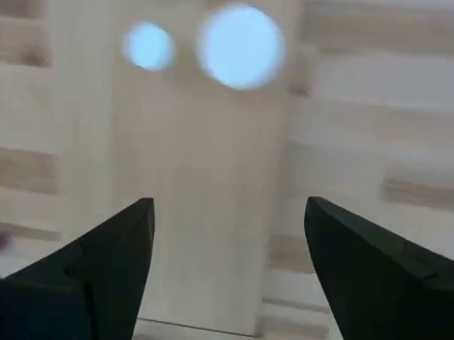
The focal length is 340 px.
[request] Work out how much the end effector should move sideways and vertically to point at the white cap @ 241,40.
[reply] Right 1.4 cm, up 4.9 cm.
